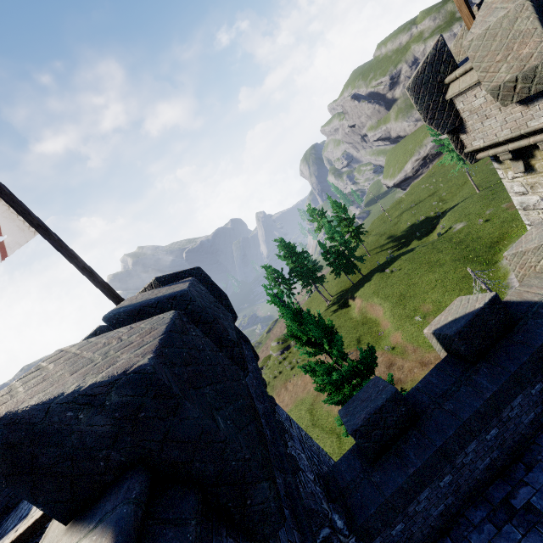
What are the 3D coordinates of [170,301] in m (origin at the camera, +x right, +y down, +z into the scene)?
(-1.58, 0.47, 4.23)

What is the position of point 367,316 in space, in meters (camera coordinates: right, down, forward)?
(12.04, 5.57, 33.94)

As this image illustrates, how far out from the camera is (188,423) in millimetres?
1943

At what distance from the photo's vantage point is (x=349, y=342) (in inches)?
1286

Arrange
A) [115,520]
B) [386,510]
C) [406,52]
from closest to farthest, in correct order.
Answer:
1. [115,520]
2. [386,510]
3. [406,52]

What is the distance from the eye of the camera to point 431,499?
5.36 meters

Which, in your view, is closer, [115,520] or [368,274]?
[115,520]

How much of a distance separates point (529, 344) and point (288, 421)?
19.2 feet

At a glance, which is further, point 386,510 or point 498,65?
point 498,65

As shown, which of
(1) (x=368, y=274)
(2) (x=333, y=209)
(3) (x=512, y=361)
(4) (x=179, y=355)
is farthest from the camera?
(2) (x=333, y=209)

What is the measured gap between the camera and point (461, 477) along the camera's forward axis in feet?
17.9

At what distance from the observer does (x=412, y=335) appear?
25391 millimetres

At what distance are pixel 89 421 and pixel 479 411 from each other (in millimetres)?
6571

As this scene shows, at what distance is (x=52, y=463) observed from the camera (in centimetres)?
179

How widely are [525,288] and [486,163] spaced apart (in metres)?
53.2

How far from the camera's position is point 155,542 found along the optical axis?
1578mm

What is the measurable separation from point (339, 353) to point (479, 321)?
653 centimetres

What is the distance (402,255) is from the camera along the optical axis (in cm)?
3631

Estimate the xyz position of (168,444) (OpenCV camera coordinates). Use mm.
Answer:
(-734, 1229, 1933)

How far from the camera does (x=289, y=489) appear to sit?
338 centimetres

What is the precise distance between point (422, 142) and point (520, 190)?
6912 cm

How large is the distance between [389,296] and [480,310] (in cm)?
2740

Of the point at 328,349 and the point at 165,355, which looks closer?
the point at 165,355
